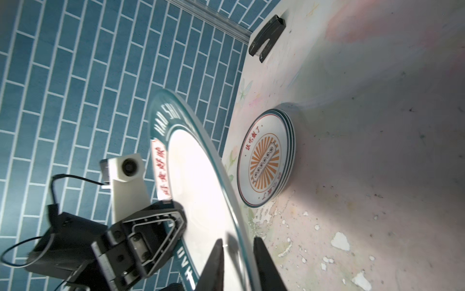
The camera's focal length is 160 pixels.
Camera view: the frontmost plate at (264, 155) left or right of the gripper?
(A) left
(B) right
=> B
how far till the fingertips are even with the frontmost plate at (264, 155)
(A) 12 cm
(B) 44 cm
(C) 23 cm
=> C
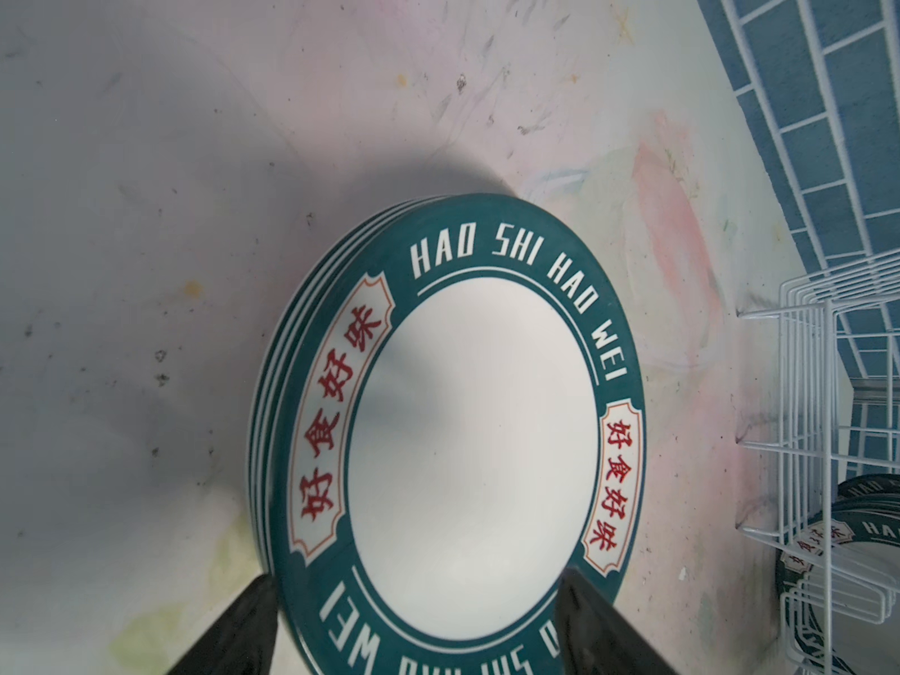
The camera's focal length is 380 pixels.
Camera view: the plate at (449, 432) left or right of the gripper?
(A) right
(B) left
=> A
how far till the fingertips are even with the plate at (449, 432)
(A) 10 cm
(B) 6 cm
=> B
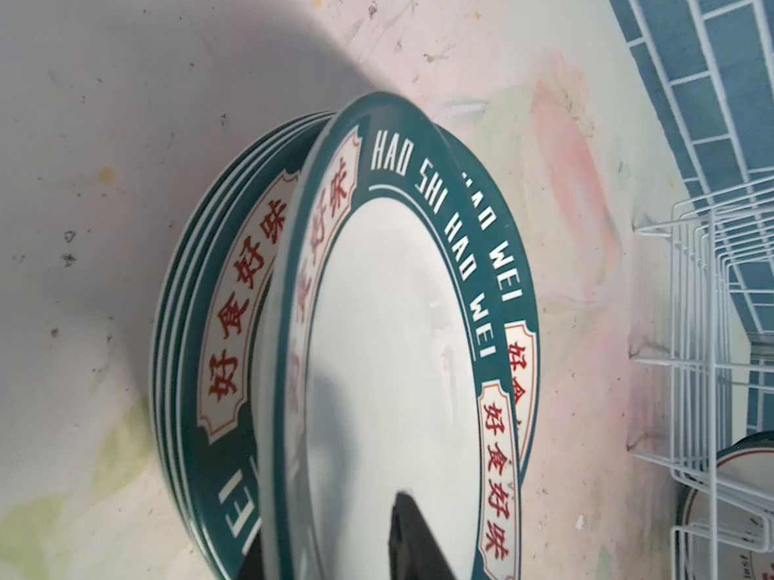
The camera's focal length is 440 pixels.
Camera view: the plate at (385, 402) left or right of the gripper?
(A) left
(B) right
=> B
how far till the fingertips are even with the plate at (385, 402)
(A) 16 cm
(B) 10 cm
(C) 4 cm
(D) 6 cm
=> D
